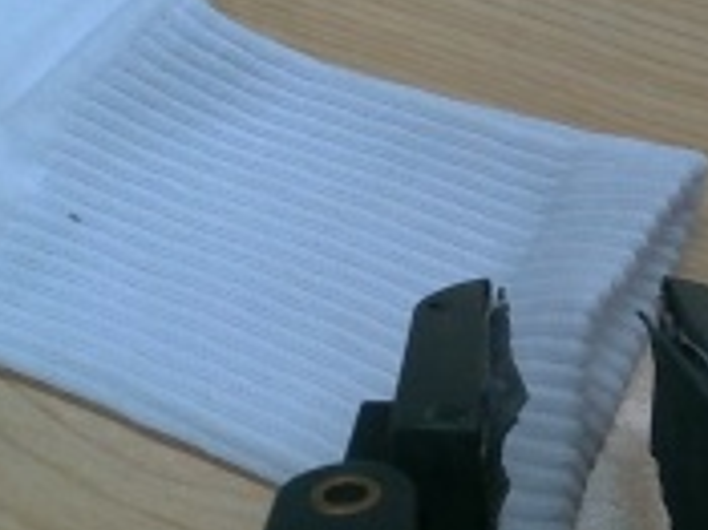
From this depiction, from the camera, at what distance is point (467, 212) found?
0.15 m

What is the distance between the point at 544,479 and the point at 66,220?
97 millimetres

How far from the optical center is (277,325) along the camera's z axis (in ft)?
0.48

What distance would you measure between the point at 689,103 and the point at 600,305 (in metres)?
0.06

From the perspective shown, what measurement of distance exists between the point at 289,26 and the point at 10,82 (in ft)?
0.18

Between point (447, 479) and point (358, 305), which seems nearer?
point (447, 479)

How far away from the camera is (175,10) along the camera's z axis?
176 millimetres

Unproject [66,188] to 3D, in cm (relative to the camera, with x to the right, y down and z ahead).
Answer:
(-4.9, -1.3, 16.6)

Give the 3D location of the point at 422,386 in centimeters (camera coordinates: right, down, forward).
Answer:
(0.6, 1.1, 7.9)

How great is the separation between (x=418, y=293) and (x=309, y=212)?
0.03 m

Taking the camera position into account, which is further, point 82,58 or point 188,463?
point 82,58

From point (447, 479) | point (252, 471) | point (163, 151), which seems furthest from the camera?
point (163, 151)

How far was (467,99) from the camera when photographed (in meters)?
0.16

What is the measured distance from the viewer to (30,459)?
0.14 meters

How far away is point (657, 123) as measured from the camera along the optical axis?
14.9cm

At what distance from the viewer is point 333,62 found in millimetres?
169

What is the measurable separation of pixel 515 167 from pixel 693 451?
75mm

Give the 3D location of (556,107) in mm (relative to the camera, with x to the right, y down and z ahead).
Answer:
(36, -28, 155)

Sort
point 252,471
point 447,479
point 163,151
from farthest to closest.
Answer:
1. point 163,151
2. point 252,471
3. point 447,479

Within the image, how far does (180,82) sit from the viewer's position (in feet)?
0.56

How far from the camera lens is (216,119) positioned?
16.6 centimetres

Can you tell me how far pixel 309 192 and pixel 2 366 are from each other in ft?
0.19

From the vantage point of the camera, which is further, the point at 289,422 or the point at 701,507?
the point at 289,422
